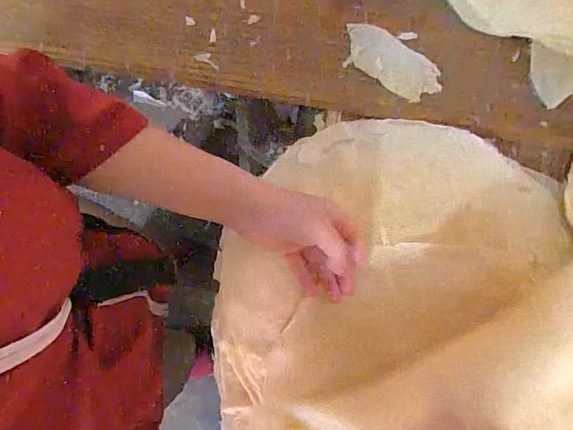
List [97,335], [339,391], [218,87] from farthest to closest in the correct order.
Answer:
[218,87] → [339,391] → [97,335]

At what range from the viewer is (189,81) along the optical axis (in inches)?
18.75

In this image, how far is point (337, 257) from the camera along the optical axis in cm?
38.1

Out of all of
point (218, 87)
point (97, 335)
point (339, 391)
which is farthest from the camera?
point (218, 87)

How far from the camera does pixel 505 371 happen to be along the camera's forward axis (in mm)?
416

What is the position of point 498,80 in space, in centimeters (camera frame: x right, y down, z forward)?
(23.0, -14.6, 49.9)

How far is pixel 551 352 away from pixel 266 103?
37.1cm

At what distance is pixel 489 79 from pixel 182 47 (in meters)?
0.339

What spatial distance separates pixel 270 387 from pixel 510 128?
14.83 inches

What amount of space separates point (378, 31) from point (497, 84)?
142 mm

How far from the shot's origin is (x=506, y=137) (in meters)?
0.504

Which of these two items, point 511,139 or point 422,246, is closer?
point 422,246

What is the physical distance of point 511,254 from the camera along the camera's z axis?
457 mm

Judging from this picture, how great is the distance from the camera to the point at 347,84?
487 mm

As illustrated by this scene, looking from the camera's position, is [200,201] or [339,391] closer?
[200,201]

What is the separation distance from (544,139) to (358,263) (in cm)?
24.9

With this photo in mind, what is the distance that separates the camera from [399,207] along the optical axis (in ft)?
1.508

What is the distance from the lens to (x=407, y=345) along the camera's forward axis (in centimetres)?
42.5

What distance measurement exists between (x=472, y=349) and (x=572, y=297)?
4.43 inches

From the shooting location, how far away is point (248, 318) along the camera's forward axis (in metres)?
0.438

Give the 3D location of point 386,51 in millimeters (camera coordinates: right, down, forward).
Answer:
(108, -178, 490)

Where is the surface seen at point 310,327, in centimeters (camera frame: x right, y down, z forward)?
(2.3, 11.0, 43.2)

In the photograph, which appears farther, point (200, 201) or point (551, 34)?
point (551, 34)
